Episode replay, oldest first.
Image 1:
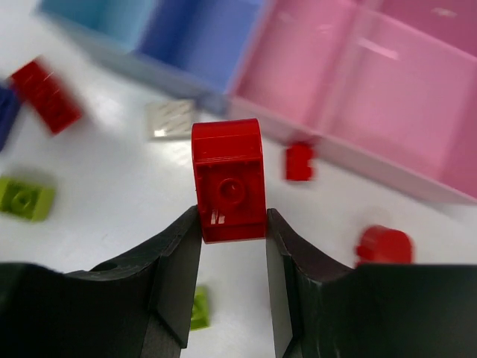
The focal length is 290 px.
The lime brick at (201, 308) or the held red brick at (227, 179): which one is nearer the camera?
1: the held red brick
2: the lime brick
1
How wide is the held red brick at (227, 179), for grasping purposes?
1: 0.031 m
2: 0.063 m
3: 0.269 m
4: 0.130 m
1
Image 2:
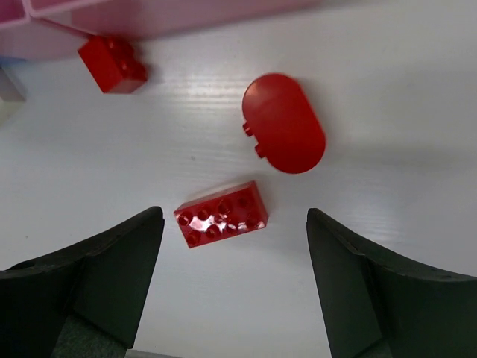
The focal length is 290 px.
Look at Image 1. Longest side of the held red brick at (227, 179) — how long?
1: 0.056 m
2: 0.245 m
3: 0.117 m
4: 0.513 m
1
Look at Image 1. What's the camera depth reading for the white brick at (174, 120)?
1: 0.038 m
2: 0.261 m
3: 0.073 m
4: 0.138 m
2
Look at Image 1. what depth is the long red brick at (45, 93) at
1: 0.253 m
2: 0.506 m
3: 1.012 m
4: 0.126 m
1
